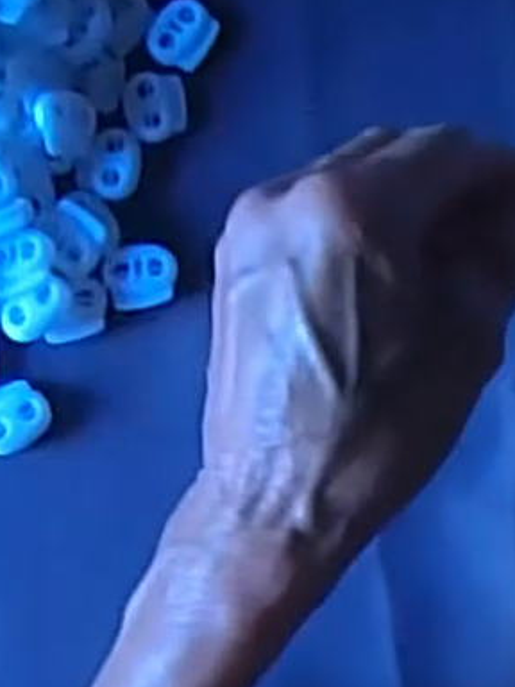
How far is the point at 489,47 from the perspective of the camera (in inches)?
15.29

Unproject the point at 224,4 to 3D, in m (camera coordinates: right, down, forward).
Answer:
(-0.010, -0.105, 0.396)

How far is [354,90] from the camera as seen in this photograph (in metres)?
0.388

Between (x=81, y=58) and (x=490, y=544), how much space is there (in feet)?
0.625

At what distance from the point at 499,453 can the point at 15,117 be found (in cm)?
17.2

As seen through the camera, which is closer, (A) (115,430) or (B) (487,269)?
(B) (487,269)

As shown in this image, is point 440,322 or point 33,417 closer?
point 440,322

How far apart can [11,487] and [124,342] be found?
0.054 m

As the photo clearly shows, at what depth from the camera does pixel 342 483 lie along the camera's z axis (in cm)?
26.5

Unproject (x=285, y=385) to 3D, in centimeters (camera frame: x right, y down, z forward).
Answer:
(0.6, 0.9, 26.8)

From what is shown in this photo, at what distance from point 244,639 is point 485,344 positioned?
8.7 cm

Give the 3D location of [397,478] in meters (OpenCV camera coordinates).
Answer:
(0.031, 0.030, 0.269)

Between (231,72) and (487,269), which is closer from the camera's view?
(487,269)

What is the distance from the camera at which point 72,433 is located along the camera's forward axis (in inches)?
14.60

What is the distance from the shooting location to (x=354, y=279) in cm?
26.6

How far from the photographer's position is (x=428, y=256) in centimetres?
27.9

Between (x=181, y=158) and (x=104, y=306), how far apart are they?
52mm

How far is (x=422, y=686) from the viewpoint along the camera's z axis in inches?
13.59

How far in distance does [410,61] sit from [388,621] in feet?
0.563

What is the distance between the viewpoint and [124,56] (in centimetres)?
39.1

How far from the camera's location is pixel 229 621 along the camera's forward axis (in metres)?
0.261
